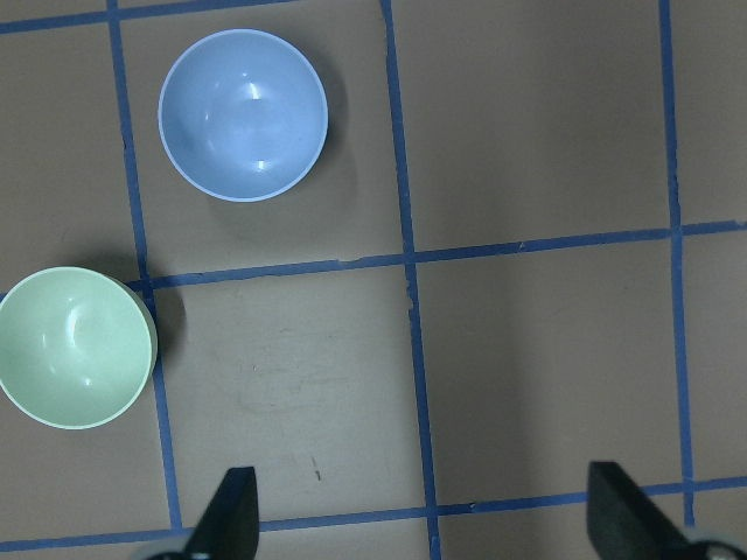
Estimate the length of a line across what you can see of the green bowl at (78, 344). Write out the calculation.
Actual size ≈ 13.4 cm
Edges: (78, 268), (78, 428)
Apparent size = 428 - 268 = 160 px
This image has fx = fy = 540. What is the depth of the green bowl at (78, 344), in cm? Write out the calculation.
Distance from the camera = focal length · actual size / apparent size = 540 · 13.4 / 160 = 45.2 cm
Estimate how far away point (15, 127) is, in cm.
48.9
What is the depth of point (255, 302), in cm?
49.8
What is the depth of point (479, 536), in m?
0.510
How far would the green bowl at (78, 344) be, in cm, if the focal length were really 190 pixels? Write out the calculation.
Distance from the camera = focal length · actual size / apparent size = 190 · 13.4 / 160 = 15.9 cm
